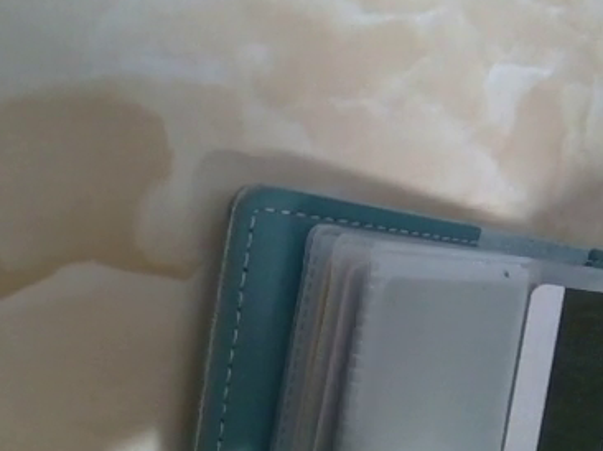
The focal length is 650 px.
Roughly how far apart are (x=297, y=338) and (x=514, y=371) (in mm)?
50

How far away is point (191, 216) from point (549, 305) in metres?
0.069

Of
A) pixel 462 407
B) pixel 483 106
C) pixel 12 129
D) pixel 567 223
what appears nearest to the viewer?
pixel 12 129

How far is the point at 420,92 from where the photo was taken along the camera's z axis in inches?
4.85

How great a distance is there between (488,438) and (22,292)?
84 mm

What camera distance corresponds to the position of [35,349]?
86 mm

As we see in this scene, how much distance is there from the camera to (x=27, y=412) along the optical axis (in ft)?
0.282

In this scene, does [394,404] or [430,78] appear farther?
[430,78]

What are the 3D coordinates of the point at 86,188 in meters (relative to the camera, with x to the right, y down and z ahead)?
(-0.029, -0.005, 0.088)

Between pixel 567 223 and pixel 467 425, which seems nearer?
pixel 467 425

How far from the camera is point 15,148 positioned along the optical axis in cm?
8.3

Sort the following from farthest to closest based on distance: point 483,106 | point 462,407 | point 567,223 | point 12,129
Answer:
point 567,223 → point 483,106 → point 462,407 → point 12,129

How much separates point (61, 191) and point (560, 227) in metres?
0.116

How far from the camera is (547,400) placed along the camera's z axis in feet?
0.393

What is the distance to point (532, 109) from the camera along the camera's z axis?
14.3 cm

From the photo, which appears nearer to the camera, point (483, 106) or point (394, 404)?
point (394, 404)

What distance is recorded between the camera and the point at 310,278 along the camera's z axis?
9.5 cm

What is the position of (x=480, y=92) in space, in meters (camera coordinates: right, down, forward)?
(0.036, -0.026, 0.133)

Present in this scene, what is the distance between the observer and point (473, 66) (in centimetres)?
13.1

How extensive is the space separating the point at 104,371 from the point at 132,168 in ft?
0.097

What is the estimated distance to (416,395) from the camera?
0.332 ft

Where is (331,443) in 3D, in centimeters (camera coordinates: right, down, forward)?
(0.4, 3.2, 9.2)

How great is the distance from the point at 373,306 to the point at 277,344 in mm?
15
